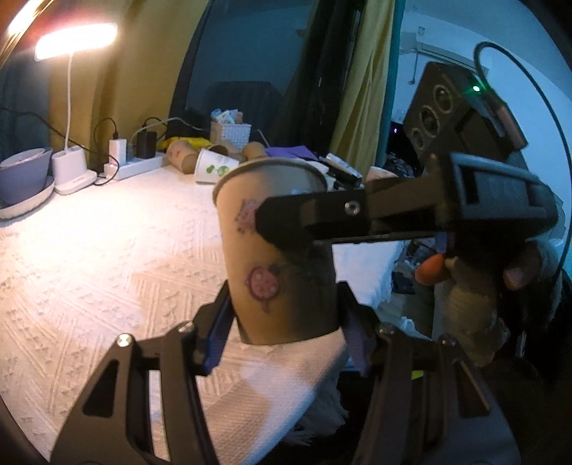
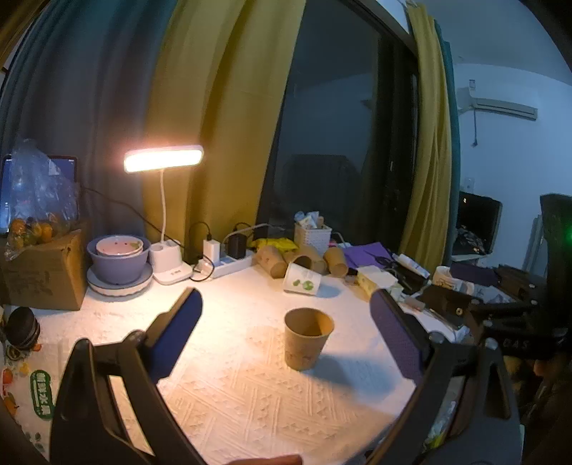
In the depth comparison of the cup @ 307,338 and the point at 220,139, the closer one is the cup @ 307,338.
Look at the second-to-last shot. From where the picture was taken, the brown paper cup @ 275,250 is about 9.0 cm away.
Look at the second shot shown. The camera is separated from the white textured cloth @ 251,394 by 23.1 cm.
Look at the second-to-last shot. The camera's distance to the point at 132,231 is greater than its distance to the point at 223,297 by 13.3 cm.
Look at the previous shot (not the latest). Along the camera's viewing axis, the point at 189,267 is 20.9 cm out.
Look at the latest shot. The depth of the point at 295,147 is 76.5 cm.
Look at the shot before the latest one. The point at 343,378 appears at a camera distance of 17.5 cm.
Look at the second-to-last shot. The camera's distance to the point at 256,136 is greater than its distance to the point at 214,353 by 58.5 cm.
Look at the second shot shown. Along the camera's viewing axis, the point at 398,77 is 96.3 cm out.
